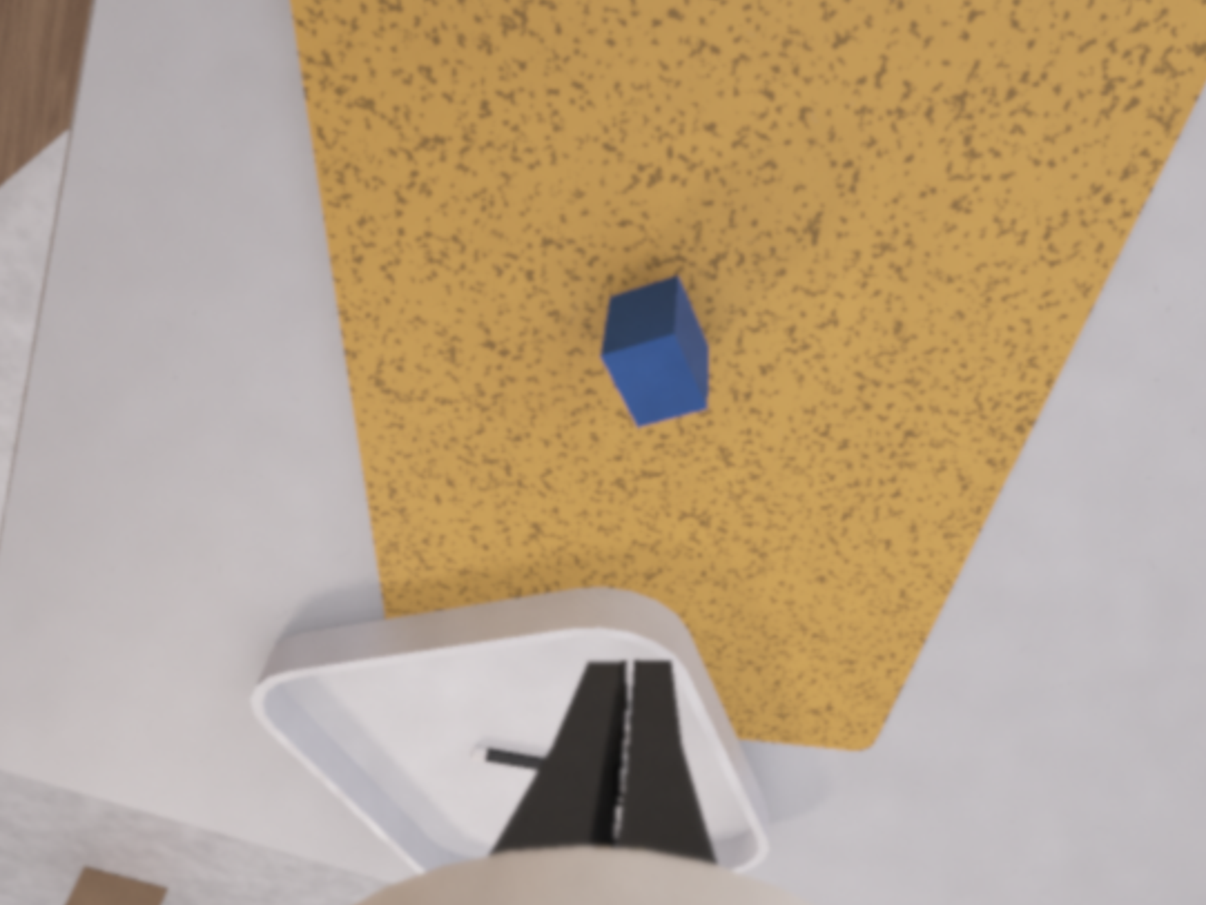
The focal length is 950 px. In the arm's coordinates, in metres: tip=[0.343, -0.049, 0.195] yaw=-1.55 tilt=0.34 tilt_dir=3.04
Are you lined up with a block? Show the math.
Block: at (656, 353)
Going straight down, the gripper lands at: (679, 118)
Offset right in the image ≈ -0.008 m
Offset up in the image ≈ -0.072 m
Image right, in the arm's axes = (cos(yaw), sin(yaw)) = (cos(-1.55), sin(-1.55)) = (0.021, -1.000)
Image up, in the arm's axes = (-sin(yaw), cos(yaw)) = (1.000, 0.021)
Move = offset right × image right + offset up × image up = -0.008 × (0.021, -1.000) + (-0.072) × (1.000, 0.021) = (-0.072, 0.006) m
Goal = tip + move = (0.343, -0.049) + (-0.072, 0.006) = (0.271, -0.043) m
Length of the move = √((-0.072)² + 0.006²) = 0.072 m
Lined up (within 0.02 m)? 0.072 ≥ 0.02, so no
